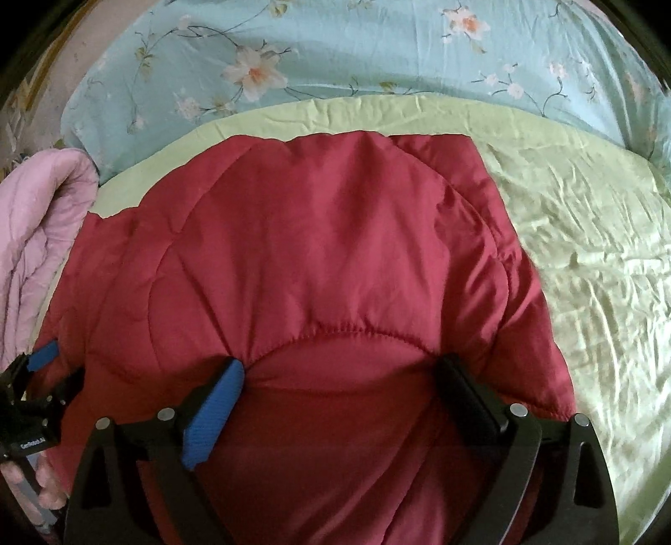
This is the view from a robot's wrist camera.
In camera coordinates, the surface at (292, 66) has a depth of 25.3cm.
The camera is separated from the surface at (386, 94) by 27.6cm.
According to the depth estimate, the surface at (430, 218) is 12.2cm from the camera.
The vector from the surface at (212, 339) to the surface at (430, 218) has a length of 12.3cm.
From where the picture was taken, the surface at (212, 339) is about 11.2cm away.
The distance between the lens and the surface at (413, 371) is 10.5cm.
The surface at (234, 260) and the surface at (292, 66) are 31.4cm apart.
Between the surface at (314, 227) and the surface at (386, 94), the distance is 28.8cm.
